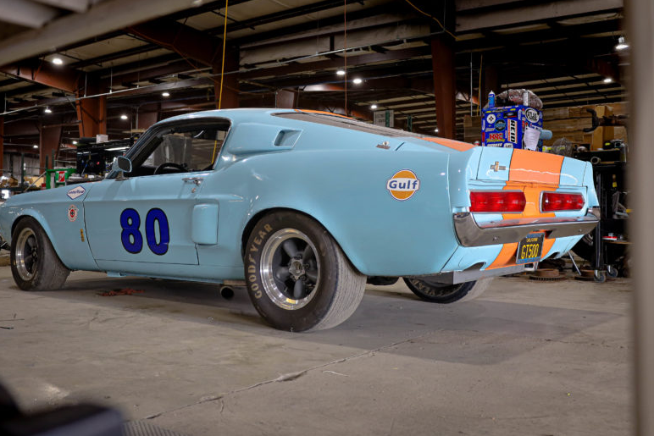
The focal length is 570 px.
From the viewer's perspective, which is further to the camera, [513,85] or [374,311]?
[513,85]

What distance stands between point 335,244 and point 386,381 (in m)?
0.84

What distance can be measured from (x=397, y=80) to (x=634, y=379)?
1805 centimetres

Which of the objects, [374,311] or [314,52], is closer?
[374,311]

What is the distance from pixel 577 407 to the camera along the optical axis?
87.4 inches

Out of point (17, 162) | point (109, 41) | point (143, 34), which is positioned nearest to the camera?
point (143, 34)

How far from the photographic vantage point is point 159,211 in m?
3.86

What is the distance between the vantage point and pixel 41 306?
4074 millimetres

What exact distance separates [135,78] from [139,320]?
1550 cm

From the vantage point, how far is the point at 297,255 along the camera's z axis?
330 centimetres

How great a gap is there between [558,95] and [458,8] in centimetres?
962

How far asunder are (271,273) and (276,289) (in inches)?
3.8

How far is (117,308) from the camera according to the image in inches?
158

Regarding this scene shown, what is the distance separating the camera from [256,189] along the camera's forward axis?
3.36m

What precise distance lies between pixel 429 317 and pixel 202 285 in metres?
2.36

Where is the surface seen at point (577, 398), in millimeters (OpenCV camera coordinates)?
(964, 696, 2326)

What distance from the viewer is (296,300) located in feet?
10.9

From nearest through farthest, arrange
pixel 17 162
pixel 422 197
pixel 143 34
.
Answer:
1. pixel 422 197
2. pixel 143 34
3. pixel 17 162

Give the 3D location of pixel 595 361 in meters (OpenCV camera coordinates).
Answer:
(1.27, 0.68, 2.86)

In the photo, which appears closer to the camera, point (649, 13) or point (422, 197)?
point (649, 13)

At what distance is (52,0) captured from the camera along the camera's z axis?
91 cm

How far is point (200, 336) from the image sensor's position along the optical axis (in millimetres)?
3193

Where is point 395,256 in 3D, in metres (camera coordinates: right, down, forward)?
(0.33, 0.19, 2.89)
